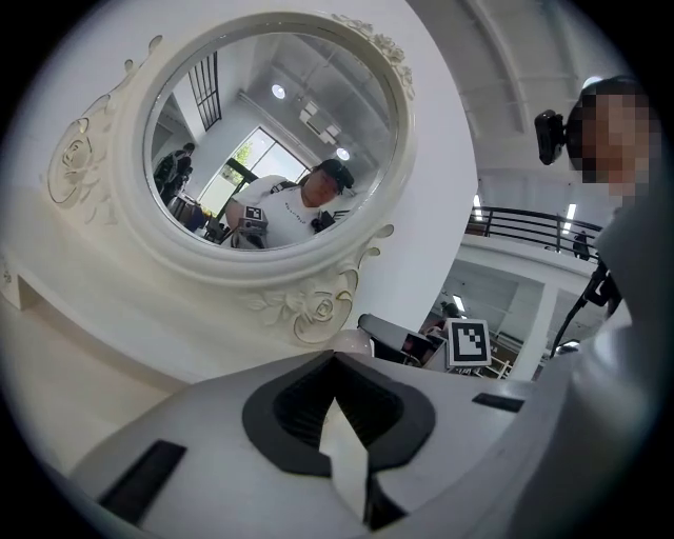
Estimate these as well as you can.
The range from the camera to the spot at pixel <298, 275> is 253 mm.
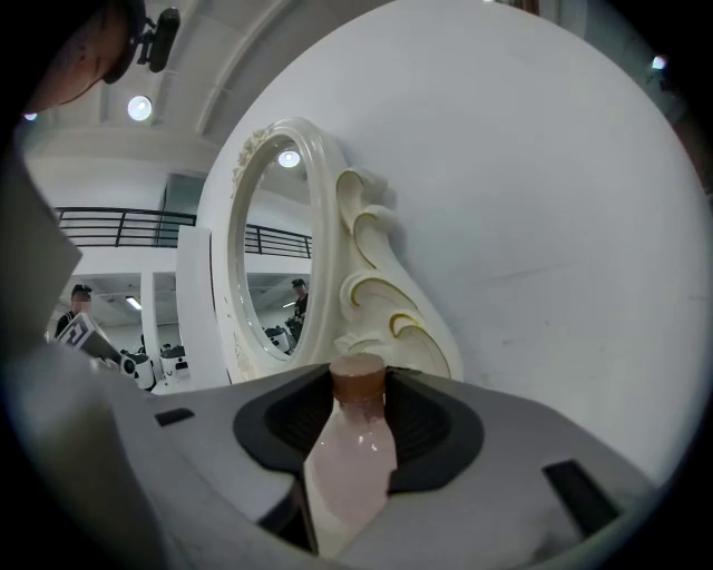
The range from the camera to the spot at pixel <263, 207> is 456 mm.
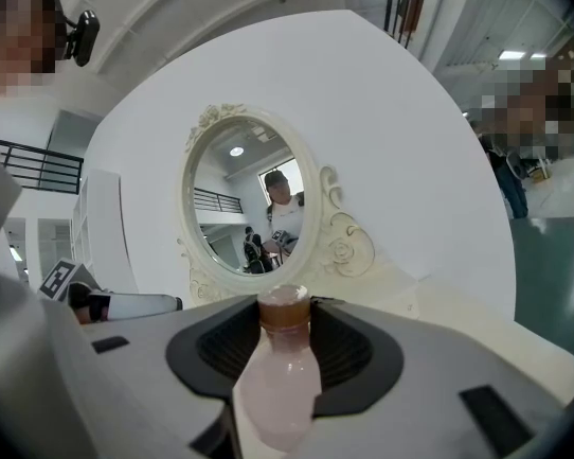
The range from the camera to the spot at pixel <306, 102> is 432 mm.
